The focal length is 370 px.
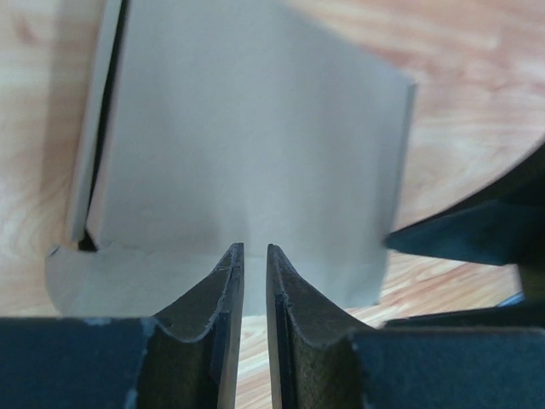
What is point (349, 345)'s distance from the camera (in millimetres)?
33

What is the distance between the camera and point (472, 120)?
370 mm

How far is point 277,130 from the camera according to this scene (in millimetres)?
209

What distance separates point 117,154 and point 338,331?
0.133 metres

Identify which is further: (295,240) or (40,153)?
(295,240)

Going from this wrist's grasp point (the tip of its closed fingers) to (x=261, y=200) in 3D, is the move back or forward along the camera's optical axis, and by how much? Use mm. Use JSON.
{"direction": "forward", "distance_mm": 58}

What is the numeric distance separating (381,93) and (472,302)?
27.9cm

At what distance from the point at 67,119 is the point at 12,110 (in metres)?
0.022

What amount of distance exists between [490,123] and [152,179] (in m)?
0.368

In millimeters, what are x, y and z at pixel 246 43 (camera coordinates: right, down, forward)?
(-14, -87, 198)

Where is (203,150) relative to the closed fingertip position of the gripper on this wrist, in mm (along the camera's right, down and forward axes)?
(-27, -46, 37)

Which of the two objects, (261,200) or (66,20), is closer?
(66,20)

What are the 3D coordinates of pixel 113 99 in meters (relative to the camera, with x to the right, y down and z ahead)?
(-0.074, -0.049, 0.167)

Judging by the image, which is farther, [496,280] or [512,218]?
[496,280]

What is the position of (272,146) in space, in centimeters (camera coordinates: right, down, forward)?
(-0.1, -3.2, 20.8)

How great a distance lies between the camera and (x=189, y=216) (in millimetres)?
184

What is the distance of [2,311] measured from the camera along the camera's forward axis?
16.0 cm

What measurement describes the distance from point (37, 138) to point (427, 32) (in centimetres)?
30.6

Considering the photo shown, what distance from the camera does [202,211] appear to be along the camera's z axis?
0.188 meters

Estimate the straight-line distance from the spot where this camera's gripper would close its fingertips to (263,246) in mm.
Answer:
63

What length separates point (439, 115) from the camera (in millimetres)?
339

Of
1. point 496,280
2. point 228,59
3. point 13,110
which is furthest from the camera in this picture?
point 496,280

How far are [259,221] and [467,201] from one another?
0.401 feet

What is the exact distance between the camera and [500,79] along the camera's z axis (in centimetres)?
39.4

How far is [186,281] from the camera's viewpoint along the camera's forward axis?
0.616 ft

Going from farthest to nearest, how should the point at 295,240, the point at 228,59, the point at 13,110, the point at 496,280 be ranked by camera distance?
1. the point at 496,280
2. the point at 295,240
3. the point at 228,59
4. the point at 13,110

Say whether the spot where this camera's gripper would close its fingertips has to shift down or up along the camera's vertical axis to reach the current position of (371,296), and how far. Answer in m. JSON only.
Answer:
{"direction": "down", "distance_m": 0.052}
